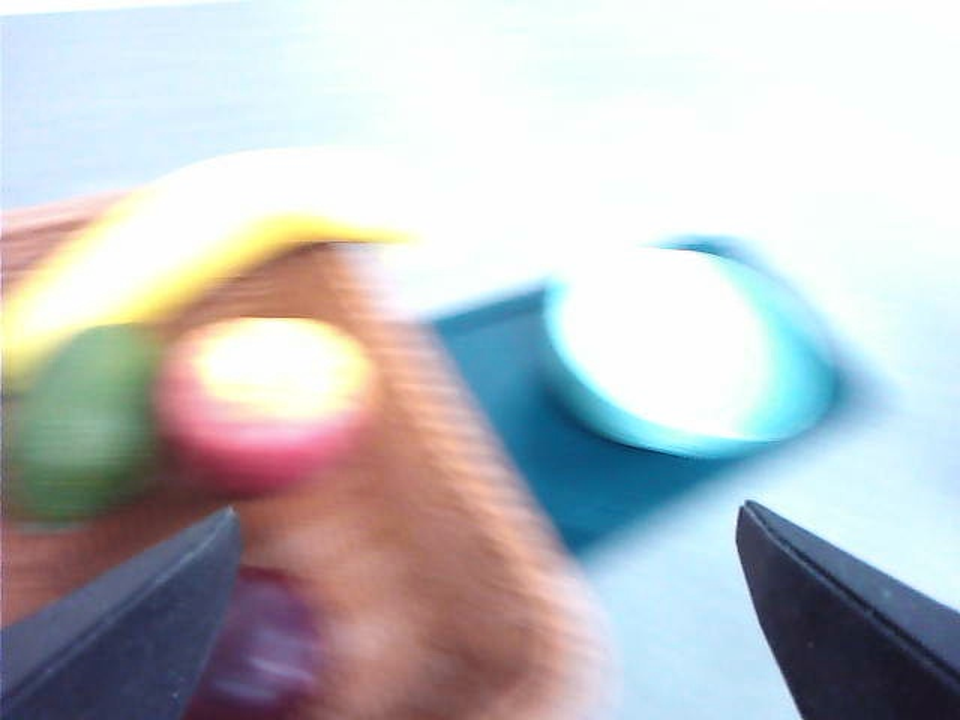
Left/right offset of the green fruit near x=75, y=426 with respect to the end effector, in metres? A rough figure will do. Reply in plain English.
Lining my fingers up with the green fruit near x=75, y=426 takes a sideways move of 0.15 metres to the left.
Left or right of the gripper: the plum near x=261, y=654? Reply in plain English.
To bring the tool in line with the plum near x=261, y=654, nudge it left.
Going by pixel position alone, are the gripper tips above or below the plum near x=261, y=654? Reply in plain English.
In the camera image, the gripper tips are above the plum near x=261, y=654.
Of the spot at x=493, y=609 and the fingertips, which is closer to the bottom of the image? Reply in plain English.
The spot at x=493, y=609 is nearer the bottom of the image than the fingertips.
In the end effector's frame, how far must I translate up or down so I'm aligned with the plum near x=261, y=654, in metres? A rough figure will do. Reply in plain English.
The TCP, moving up or down in the end effector's frame to center on the plum near x=261, y=654, needs to go 0.09 metres down.
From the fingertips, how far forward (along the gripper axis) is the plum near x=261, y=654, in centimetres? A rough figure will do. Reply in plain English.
Only counting the approach direction, the plum near x=261, y=654 is forward of the fingertip plane by 6 centimetres.
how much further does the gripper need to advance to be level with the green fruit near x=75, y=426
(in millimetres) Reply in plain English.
The green fruit near x=75, y=426 lies ahead of the gripper tips, along the gripper axis, by 119 millimetres.
